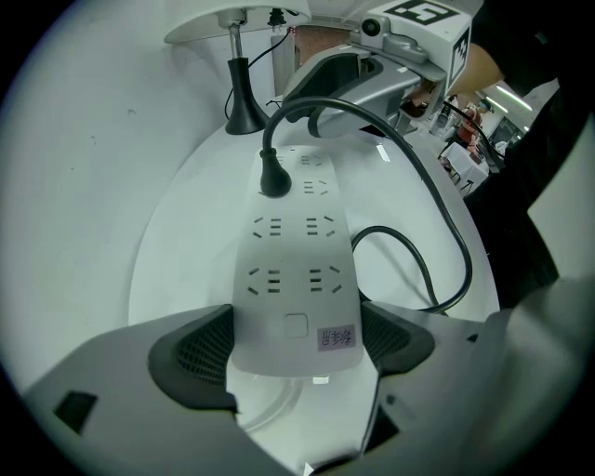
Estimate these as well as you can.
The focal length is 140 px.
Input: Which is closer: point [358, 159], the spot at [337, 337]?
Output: The spot at [337, 337], by the look of it.
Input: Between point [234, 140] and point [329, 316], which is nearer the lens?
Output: Point [329, 316] is closer to the camera.
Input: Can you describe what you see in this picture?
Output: A wide-angle view shows gripper jaws on either side of a white power strip with a black plug and cable, on a white surface, with another gripper-like device bearing a marker cube behind it.
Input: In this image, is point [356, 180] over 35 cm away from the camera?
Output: No.
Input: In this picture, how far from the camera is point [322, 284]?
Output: Roughly 9.8 cm.
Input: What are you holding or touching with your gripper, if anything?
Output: A white power strip
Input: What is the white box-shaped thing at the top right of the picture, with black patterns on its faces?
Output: A cube with printed black-and-white markers
